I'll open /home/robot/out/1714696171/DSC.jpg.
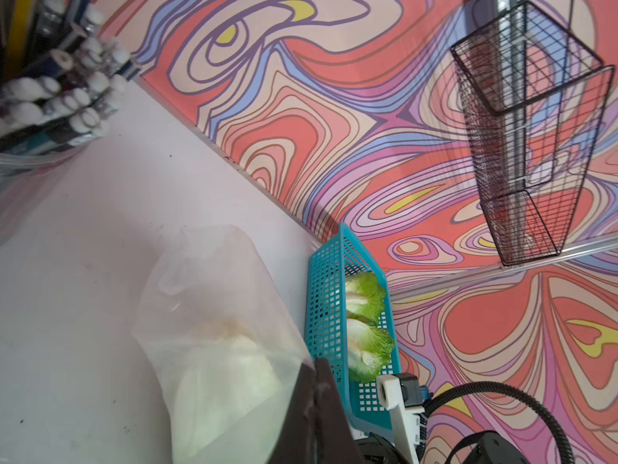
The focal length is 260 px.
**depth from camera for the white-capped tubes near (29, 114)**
~0.101 m.

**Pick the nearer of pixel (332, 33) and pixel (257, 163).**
Pixel (332, 33).

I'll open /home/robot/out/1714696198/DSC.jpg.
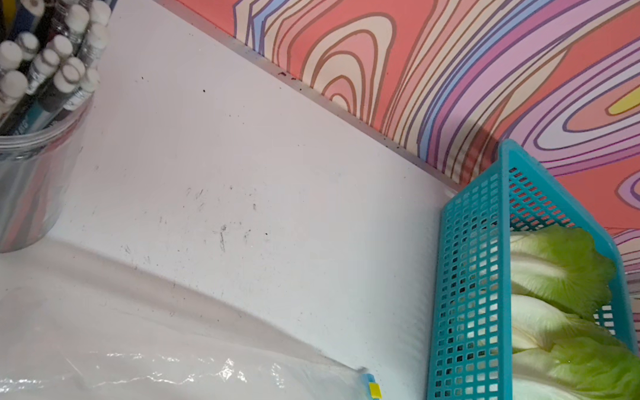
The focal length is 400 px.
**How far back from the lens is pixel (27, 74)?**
~0.123 m.

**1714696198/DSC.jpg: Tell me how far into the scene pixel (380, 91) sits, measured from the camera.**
~0.547 m.

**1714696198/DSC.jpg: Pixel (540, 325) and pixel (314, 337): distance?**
~0.254 m.

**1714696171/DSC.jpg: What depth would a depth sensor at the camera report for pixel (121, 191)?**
~0.298 m.

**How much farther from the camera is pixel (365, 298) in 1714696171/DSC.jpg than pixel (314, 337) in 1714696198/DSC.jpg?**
0.196 m.

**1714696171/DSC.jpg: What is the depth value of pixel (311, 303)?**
~0.523 m.

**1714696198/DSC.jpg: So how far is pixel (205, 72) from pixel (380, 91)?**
~0.237 m.

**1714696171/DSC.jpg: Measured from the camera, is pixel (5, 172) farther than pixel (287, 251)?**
No.

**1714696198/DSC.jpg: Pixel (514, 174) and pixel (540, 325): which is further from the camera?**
Pixel (514, 174).

